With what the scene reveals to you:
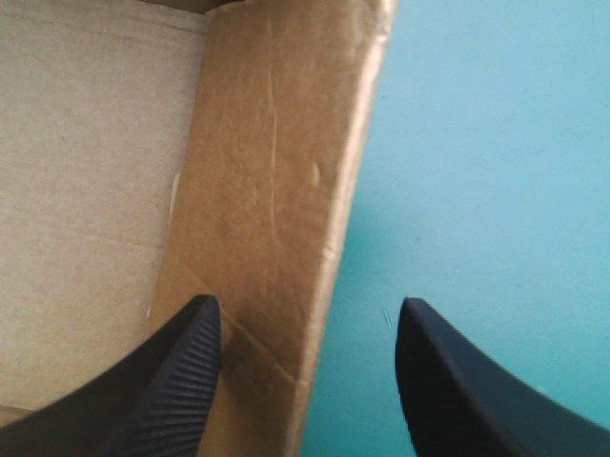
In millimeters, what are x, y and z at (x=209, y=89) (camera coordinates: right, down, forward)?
(-34, -42, 169)

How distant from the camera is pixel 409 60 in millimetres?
190

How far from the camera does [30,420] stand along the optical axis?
6.6 cm

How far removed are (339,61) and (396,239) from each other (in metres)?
0.115

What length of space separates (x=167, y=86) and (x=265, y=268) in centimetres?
10.3

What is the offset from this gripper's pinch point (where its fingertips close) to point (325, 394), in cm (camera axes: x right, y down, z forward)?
(0.8, 4.9, 8.2)

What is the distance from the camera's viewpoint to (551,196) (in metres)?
0.198

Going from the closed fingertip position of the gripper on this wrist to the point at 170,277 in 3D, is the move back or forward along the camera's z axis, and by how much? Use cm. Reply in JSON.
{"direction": "forward", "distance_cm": 5.6}

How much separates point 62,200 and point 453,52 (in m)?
0.165

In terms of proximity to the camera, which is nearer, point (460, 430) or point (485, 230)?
point (460, 430)

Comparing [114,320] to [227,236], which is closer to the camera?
[227,236]

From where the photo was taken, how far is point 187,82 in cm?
18.4

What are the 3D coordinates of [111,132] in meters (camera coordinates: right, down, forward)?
(-0.075, -0.029, 0.184)

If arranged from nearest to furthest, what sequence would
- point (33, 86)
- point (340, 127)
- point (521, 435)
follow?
point (521, 435) → point (340, 127) → point (33, 86)

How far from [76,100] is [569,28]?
19.6cm

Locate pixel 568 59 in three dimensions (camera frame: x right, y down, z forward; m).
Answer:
(0.107, -0.059, 0.192)

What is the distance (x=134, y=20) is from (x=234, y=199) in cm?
9.5

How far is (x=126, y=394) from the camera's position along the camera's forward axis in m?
0.075

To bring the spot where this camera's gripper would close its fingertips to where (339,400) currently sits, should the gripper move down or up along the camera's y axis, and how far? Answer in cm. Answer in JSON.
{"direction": "down", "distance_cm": 5.2}

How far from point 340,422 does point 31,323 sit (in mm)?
133

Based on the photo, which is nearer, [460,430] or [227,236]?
[460,430]

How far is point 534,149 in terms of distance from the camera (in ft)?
0.642

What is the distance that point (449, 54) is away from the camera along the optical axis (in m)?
0.191

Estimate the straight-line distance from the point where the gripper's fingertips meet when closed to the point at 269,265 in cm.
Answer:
2.2

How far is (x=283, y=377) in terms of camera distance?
0.103 metres

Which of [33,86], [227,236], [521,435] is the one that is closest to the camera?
[521,435]

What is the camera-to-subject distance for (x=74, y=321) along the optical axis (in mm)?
189
